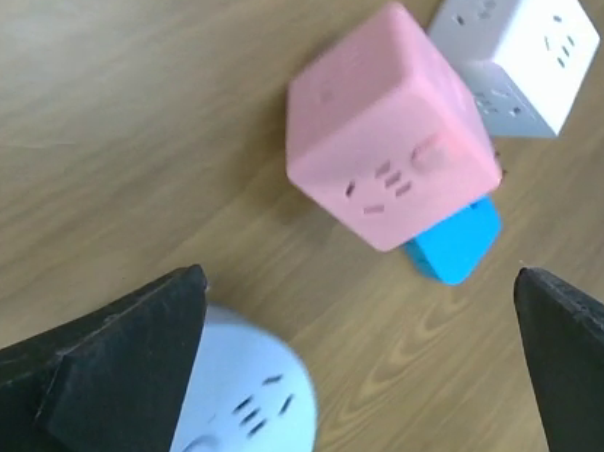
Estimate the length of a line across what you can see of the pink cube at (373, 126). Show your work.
Real size ≈ 7.9 cm
Opposite edges: (320, 57), (443, 217)
Size in pixels = √((443 - 320)² + (217 - 57)²) = 202 px
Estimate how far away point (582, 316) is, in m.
0.105
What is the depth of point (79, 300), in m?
0.199
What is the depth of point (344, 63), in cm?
20.9
